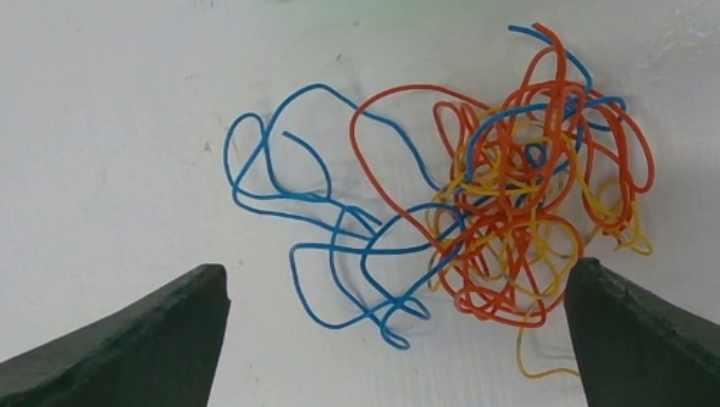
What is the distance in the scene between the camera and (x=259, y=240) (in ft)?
1.01

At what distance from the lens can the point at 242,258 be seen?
31.3 cm

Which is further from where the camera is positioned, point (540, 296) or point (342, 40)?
point (342, 40)

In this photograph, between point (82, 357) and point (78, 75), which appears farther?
point (78, 75)

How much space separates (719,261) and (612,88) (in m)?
0.07

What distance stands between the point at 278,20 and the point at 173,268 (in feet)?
0.46

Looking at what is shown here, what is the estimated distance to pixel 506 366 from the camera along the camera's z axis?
251mm

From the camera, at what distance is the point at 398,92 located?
26.5cm

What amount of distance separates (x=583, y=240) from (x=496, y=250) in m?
0.03

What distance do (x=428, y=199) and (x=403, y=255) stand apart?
2.7cm

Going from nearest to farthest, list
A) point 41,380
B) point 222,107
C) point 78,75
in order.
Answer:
1. point 41,380
2. point 222,107
3. point 78,75

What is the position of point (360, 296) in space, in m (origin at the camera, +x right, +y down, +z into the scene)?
(0.001, 0.042, 0.282)

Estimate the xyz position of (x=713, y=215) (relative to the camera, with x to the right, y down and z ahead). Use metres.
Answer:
(0.125, 0.004, 0.210)

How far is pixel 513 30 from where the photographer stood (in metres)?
0.22

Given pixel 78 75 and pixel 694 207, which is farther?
pixel 78 75

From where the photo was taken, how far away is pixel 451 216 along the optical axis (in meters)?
0.25

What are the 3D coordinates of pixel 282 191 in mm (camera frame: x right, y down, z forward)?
(-36, -5, 298)

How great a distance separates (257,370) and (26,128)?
0.21 m

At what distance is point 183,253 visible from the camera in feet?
1.09

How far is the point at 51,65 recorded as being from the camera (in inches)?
14.55

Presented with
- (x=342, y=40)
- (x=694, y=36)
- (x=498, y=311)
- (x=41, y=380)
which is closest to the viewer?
(x=41, y=380)

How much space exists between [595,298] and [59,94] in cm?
33.9

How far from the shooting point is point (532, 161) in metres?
0.22
